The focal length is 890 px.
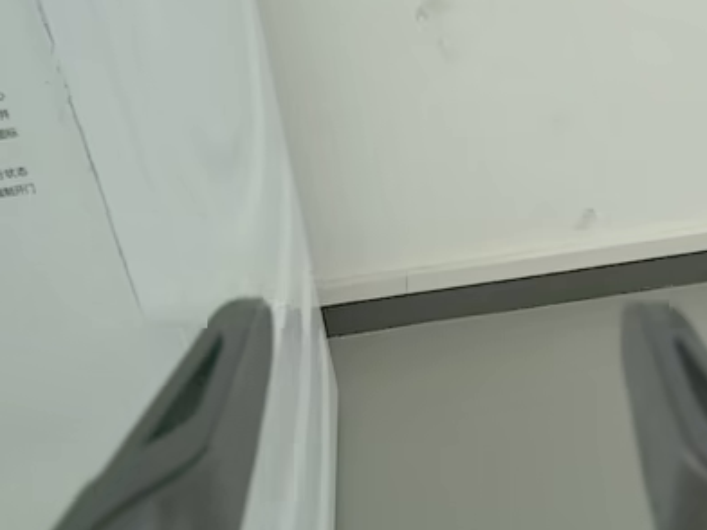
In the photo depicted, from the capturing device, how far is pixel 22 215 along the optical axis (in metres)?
0.327

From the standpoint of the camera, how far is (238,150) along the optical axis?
24.11 inches

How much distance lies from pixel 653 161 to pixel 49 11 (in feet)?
2.601

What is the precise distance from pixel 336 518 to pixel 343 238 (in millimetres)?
335

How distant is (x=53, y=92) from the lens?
1.005 feet

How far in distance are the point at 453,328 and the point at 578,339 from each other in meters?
0.151

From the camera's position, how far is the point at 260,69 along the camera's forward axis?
76.9 cm

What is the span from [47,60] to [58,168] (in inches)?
1.49

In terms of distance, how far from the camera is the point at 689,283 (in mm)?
1041

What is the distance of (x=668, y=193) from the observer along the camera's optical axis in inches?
38.70

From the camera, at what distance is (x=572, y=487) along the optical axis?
0.805 metres

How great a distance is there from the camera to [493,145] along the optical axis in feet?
3.161

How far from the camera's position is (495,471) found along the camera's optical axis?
84.1 centimetres

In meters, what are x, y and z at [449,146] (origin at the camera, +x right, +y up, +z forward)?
(0.105, 0.130, 0.966)

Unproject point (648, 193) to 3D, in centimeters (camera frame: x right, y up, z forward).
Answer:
(33.4, 8.2, 98.4)

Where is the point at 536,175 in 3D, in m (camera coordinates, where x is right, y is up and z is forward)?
(0.204, 0.101, 0.978)
